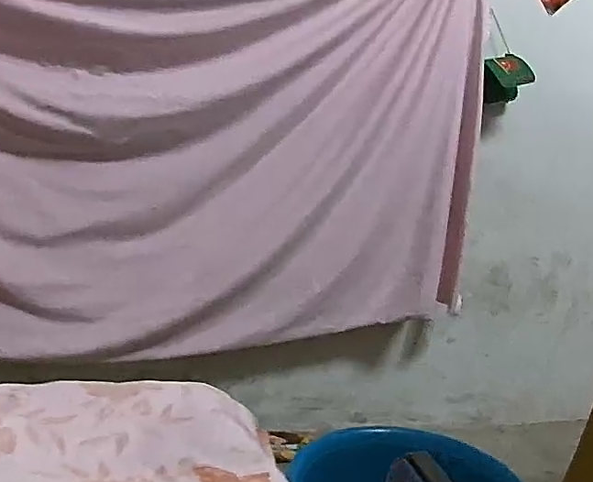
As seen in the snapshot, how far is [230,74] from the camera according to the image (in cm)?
119.7

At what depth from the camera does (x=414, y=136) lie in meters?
1.360

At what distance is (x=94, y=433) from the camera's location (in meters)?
0.422

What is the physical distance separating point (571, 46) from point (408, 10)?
26.70 inches

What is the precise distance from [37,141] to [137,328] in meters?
0.454

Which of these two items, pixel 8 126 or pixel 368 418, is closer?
pixel 8 126

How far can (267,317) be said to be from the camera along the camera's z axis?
129.0 centimetres

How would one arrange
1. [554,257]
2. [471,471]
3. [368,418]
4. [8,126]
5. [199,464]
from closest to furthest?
1. [199,464]
2. [471,471]
3. [8,126]
4. [368,418]
5. [554,257]

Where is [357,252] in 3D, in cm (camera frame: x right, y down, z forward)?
(14.8, 2.5, 135.0)

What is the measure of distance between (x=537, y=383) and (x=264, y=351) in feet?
3.366

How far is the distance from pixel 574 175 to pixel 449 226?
2.014ft

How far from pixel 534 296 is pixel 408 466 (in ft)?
5.779

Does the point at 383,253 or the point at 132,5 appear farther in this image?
the point at 383,253

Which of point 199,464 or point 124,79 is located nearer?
point 199,464

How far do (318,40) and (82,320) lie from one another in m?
0.823

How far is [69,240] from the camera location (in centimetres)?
110.7

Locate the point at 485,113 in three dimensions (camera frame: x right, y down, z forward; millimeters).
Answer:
(546, -359, 1507)

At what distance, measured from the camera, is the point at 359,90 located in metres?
1.312

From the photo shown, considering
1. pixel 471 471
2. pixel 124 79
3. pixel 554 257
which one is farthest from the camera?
pixel 554 257

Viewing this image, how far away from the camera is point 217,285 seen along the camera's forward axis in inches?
48.17

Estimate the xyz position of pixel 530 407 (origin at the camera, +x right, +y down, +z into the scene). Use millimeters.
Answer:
(845, 537, 1794)

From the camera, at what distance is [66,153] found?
1.097 metres

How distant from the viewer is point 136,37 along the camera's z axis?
1101 millimetres
